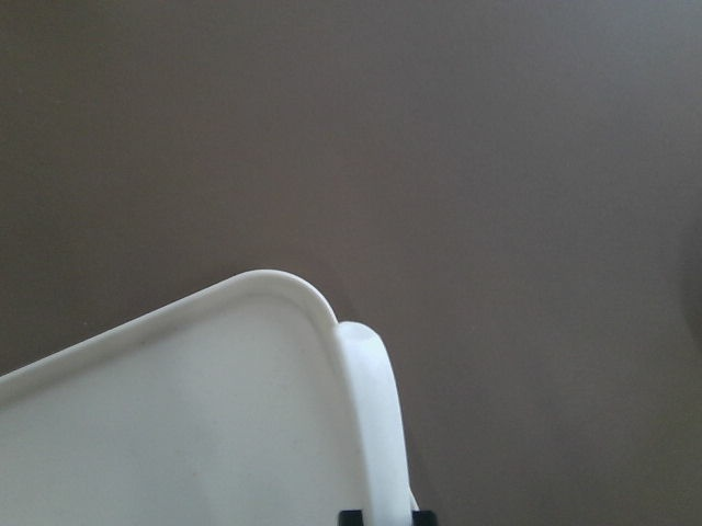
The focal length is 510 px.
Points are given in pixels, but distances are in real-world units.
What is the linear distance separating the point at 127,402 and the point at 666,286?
0.29 metres

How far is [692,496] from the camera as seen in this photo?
272 millimetres

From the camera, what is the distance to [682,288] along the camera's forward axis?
0.939ft

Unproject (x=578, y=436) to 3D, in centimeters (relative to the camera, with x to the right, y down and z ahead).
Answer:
(11.8, 8.9, 26.4)

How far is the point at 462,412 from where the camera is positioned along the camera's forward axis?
0.26 m

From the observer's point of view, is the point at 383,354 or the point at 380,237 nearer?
the point at 383,354

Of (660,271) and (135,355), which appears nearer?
(135,355)

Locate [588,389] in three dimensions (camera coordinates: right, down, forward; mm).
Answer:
(125, 65, 269)

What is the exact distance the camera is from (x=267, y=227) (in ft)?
0.82

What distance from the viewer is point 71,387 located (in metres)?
0.22

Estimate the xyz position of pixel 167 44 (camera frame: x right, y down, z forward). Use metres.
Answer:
(-0.091, -0.110, 0.252)

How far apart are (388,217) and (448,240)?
3.3 centimetres

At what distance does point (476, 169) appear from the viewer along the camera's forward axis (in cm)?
27.3

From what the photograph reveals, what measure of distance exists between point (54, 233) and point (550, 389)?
0.831 feet

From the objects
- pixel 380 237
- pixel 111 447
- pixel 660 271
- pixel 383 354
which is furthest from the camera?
pixel 660 271

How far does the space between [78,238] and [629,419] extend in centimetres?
29.1

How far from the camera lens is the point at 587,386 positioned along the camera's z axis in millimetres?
269

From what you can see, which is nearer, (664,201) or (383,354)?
(383,354)

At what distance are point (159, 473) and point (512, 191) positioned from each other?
22.3 centimetres

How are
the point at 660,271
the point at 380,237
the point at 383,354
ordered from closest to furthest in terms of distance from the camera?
the point at 383,354, the point at 380,237, the point at 660,271

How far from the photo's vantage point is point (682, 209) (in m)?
0.29

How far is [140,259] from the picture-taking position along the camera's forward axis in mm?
237

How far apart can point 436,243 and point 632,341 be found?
0.12m
